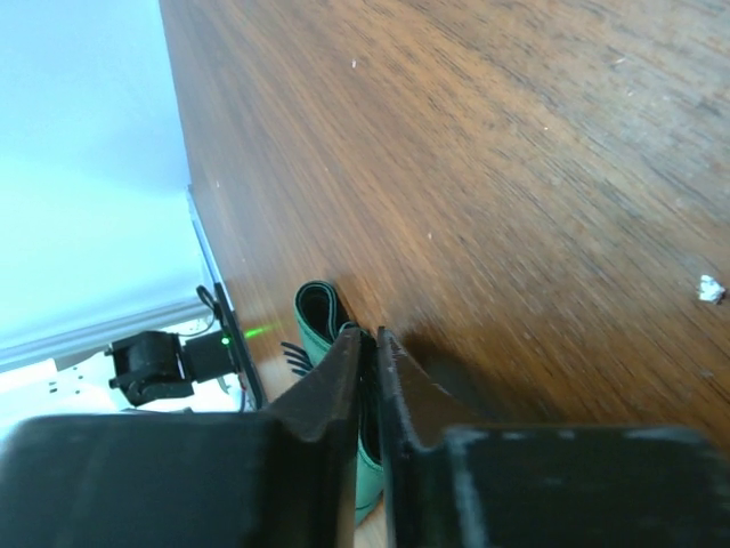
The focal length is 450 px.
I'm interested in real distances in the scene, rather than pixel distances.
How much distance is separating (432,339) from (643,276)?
0.238 feet

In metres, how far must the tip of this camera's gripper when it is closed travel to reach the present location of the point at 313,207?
0.08

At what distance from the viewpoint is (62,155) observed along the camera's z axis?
1.984ft

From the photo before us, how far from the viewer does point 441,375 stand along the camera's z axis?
135mm

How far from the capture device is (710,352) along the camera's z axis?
0.207 feet

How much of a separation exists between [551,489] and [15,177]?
77.0 cm

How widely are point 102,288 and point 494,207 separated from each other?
0.89 metres

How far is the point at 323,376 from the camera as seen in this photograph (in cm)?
9.8

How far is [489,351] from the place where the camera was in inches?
4.35

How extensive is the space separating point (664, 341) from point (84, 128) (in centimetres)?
70.9

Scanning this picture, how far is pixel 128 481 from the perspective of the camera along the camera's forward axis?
31mm

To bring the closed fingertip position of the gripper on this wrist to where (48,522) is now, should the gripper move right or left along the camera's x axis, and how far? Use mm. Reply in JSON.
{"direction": "left", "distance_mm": 20}

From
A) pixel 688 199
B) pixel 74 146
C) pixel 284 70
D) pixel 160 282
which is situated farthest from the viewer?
pixel 160 282

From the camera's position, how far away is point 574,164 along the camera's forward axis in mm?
75

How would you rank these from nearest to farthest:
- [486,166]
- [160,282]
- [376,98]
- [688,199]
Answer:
[688,199] < [486,166] < [376,98] < [160,282]

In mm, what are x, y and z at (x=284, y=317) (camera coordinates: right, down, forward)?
(-65, 27, 325)

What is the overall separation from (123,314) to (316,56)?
0.88m

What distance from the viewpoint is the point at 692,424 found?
0.07 meters

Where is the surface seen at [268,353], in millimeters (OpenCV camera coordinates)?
(-104, 71, 442)

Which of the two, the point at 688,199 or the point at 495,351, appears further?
the point at 495,351

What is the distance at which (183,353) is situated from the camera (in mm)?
588

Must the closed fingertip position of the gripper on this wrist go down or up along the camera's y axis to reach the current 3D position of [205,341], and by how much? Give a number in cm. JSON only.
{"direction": "down", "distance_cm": 6.3}

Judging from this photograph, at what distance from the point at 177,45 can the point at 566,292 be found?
50.8 centimetres

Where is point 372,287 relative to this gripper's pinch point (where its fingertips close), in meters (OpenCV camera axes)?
(0.001, -0.016, 0.016)

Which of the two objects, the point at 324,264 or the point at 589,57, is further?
the point at 324,264

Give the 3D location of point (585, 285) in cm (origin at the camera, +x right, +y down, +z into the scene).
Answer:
(3.8, 0.1, 7.9)

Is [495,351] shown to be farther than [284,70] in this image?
No
